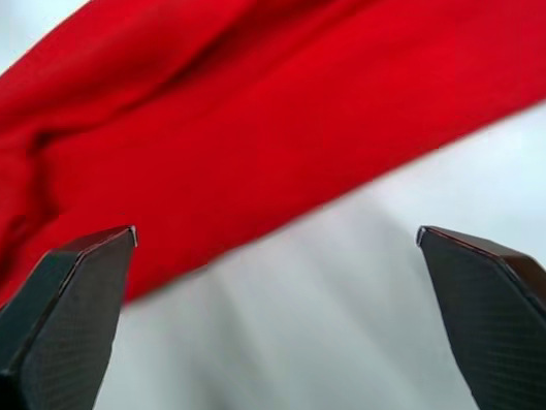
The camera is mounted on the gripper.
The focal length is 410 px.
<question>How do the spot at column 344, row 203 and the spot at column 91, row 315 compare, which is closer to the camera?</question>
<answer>the spot at column 91, row 315</answer>
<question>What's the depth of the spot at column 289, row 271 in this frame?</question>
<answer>about 0.145 metres</answer>
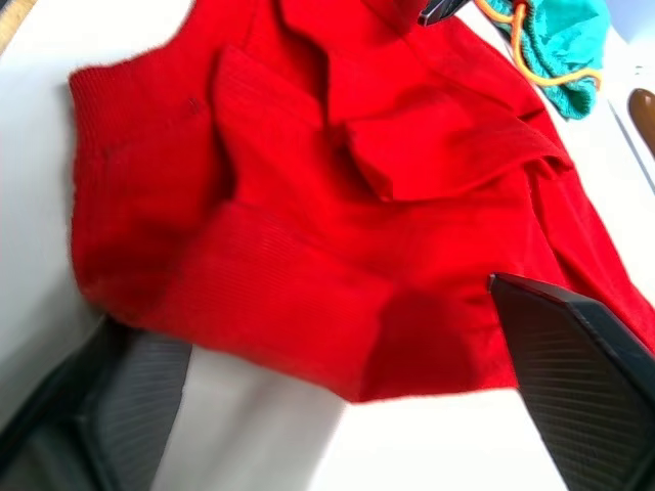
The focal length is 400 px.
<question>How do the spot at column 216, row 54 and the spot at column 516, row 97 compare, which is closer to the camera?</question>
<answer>the spot at column 216, row 54</answer>
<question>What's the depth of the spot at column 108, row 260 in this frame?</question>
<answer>about 0.082 metres</answer>
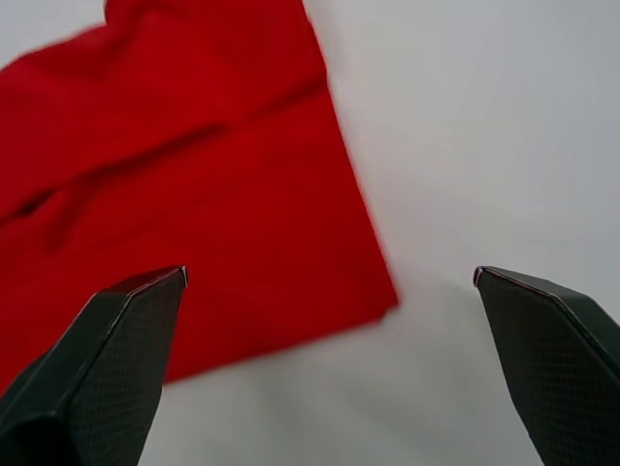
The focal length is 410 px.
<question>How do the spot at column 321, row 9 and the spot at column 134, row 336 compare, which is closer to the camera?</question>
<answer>the spot at column 134, row 336</answer>
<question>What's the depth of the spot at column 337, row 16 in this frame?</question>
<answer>about 0.168 metres</answer>
